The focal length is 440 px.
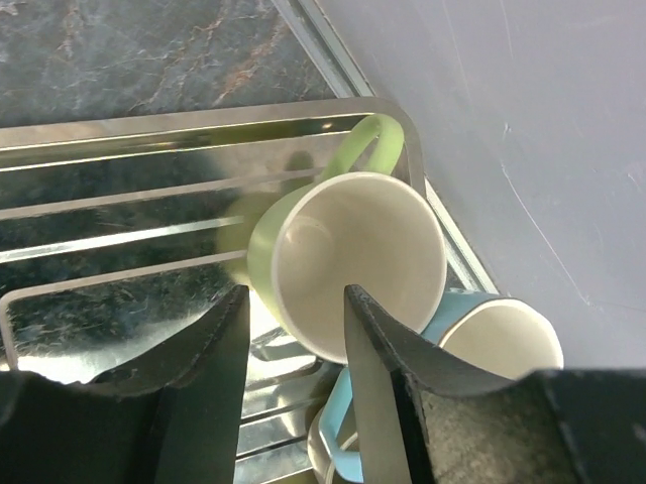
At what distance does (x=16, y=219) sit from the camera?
0.226m

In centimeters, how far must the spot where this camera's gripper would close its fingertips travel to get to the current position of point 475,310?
8.6

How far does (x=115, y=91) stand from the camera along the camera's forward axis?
239 millimetres

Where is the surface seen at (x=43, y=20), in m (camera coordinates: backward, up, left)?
(-0.225, 0.119, 0.150)

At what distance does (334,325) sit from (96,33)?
20.5cm

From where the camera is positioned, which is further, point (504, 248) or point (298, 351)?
point (504, 248)

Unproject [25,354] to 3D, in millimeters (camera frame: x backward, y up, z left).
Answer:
(-231, -62, 164)

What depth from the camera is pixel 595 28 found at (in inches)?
7.14

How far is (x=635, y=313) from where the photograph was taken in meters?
0.279

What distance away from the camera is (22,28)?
0.729 ft

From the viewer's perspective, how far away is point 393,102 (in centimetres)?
29.8

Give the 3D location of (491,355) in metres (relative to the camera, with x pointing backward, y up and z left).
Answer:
(-0.225, -0.058, -0.085)

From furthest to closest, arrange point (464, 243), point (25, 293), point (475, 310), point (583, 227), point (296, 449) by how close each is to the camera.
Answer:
point (464, 243)
point (296, 449)
point (583, 227)
point (25, 293)
point (475, 310)

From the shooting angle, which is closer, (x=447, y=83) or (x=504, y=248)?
(x=447, y=83)

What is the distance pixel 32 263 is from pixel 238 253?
114mm

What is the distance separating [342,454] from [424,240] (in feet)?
0.363

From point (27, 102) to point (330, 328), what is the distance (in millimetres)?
200

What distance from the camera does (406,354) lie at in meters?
0.087

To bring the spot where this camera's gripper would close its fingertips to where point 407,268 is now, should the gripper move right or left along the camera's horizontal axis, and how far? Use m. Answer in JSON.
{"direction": "right", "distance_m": 0.049}

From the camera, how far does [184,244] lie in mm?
256

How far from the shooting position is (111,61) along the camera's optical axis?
238 mm

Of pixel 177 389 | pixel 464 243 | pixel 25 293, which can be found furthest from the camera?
pixel 464 243

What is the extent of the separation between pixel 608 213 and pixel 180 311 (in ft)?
0.812

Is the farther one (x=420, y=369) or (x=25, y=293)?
(x=25, y=293)

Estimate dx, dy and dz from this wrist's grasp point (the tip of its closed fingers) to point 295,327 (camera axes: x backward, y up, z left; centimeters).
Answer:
(-2.5, -1.6, 0.3)

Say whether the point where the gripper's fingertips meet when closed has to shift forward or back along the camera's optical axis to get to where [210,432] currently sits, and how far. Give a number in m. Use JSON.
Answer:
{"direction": "back", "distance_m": 0.069}

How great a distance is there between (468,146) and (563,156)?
0.066 metres
